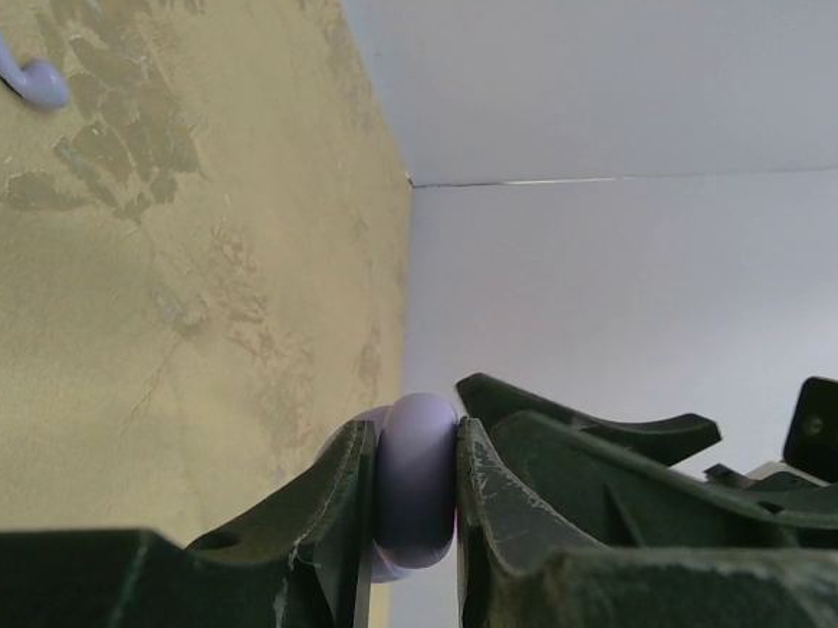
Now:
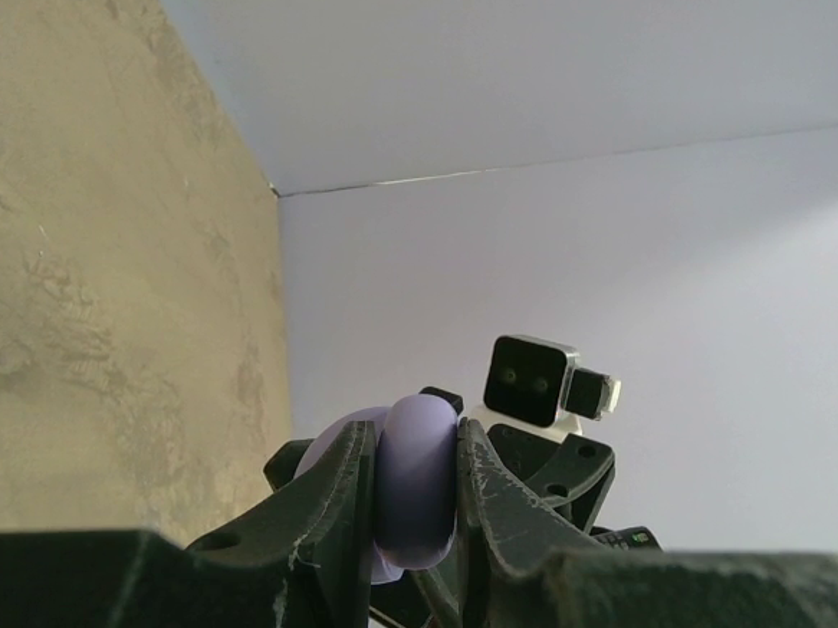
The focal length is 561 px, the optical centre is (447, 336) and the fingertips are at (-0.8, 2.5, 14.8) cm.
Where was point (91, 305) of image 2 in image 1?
[255, 271]
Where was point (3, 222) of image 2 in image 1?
[200, 188]
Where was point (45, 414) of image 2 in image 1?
[211, 366]
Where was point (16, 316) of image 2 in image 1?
[200, 274]
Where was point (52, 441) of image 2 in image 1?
[213, 391]
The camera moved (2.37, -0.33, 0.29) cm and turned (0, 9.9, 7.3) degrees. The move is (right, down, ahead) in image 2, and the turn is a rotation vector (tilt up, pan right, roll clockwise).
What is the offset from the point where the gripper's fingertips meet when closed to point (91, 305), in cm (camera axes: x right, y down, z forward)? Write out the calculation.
In image 1: (255, 271)
Lens distortion: too large to triangulate
Depth ≈ 31.9 cm
Right of the camera ≈ -20.5 cm
Down from the camera ≈ -1.8 cm
Offset = (right, down, depth) − fingertips = (-20.5, -1.8, 31.9) − (-0.8, 2.5, 14.8) = (-19.7, -4.3, 17.1) cm
Between the fingers? no
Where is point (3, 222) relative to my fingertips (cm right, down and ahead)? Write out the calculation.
In image 1: (200, 188)
Lens distortion: too large to triangulate
Depth ≈ 25.9 cm
Right of the camera ≈ -20.8 cm
Down from the camera ≈ -5.4 cm
Offset = (right, down, depth) − fingertips = (-20.8, -5.4, 25.9) − (-0.8, 2.5, 14.8) = (-20.0, -7.9, 11.1) cm
Between the fingers? no
